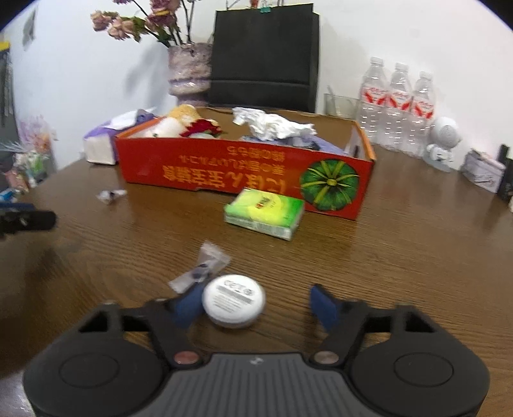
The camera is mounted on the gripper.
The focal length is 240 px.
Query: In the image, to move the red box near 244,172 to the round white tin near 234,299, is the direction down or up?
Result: down
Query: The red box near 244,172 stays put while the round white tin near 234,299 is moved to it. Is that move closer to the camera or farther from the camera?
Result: farther
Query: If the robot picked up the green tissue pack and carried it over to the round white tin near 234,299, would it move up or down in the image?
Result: down
